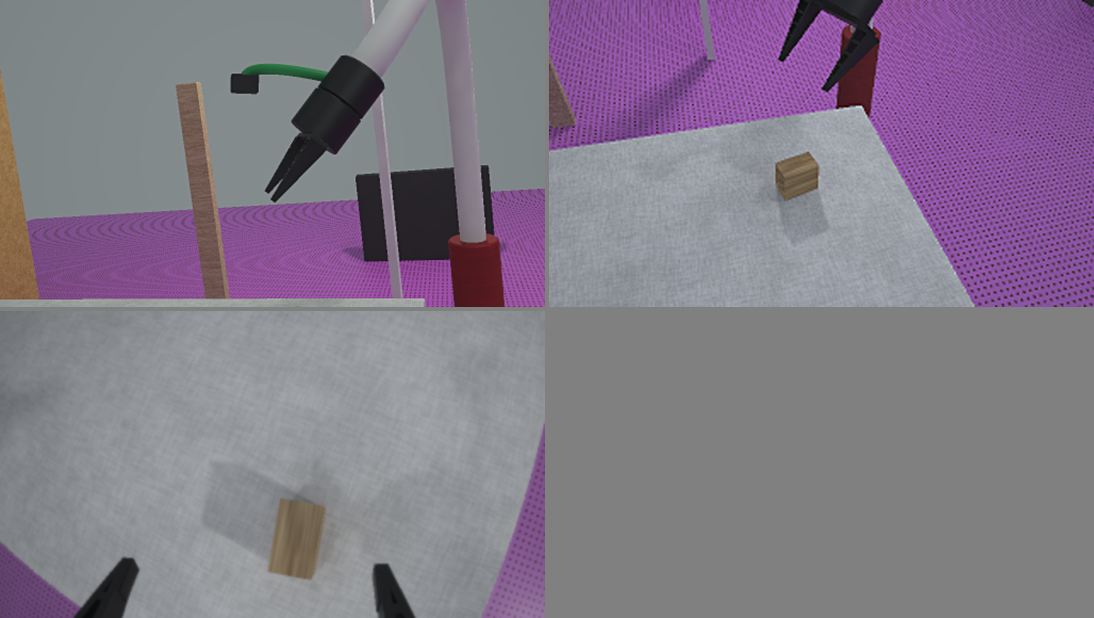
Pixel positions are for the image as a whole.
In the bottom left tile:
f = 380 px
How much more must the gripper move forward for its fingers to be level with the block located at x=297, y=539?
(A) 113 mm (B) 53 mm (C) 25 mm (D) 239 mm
A
